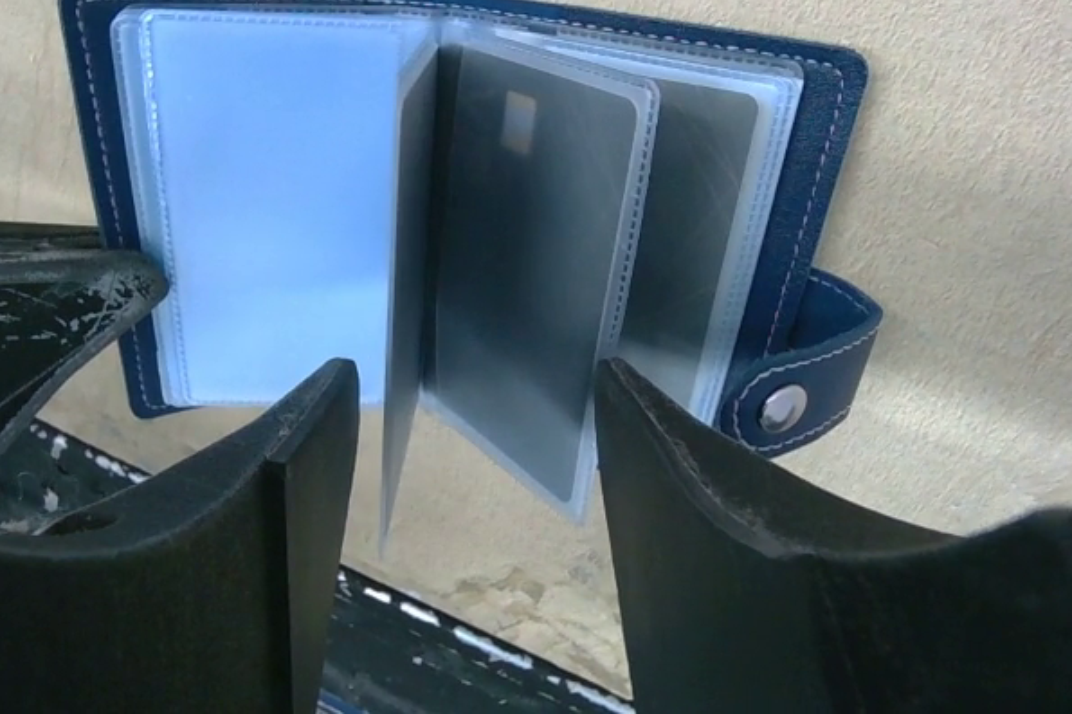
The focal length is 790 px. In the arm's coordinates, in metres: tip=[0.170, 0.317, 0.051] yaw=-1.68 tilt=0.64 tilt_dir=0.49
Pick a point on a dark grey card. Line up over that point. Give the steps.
Dark grey card: at (525, 264)
Where the gripper would land: (513, 331)
Error right in the picture ≈ 0.002 m
Error up in the picture ≈ 0.015 m
Picture right, in the arm's axes = (cos(yaw), sin(yaw)) = (cos(-1.68), sin(-1.68)) = (-0.109, -0.994)
Picture up, in the arm's axes = (-sin(yaw), cos(yaw)) = (0.994, -0.109)
Move = error right × picture right + error up × picture up = 0.002 × (-0.109, -0.994) + 0.015 × (0.994, -0.109) = (0.015, -0.004) m
Goal = tip + move = (0.170, 0.317) + (0.015, -0.004) = (0.185, 0.313) m
Length of the move = √(0.015² + (-0.004)²) = 0.016 m
Already lined up (within 0.02 m)? 0.016 < 0.02, so yes
